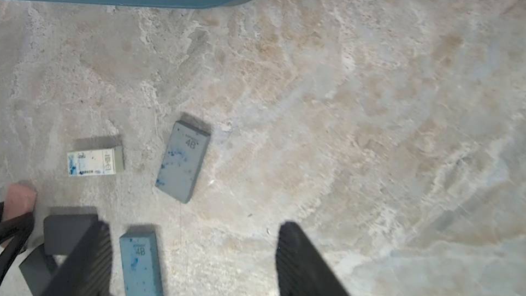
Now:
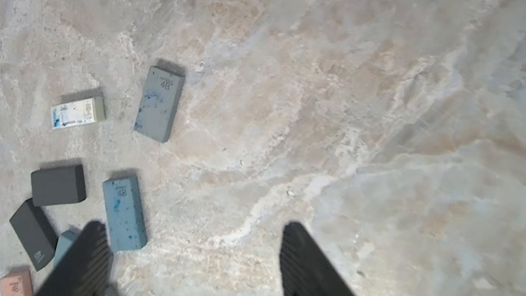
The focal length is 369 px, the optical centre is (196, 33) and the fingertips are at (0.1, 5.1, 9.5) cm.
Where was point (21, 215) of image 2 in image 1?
[31, 262]
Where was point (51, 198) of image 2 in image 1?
[63, 247]
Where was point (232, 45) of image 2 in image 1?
[263, 107]
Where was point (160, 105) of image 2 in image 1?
[184, 164]
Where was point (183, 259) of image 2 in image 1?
out of view
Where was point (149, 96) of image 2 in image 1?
[173, 153]
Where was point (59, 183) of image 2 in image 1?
[73, 233]
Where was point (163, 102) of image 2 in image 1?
[188, 161]
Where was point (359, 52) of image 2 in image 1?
[398, 129]
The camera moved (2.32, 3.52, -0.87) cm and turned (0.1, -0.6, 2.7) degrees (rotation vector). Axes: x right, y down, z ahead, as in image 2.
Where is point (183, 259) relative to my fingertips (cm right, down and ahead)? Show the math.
Same point in image 1: out of view, so can't triangulate
Estimated depth ≈ 24.8 cm
Right of the camera ≈ -0.9 cm
Down from the camera ≈ 14.2 cm
From the fingertips = (right, down, depth) - fingertips = (-0.9, 14.2, 24.8) - (0.1, 5.1, 9.5) = (-1.0, 9.1, 15.3) cm
Between the fingers? no
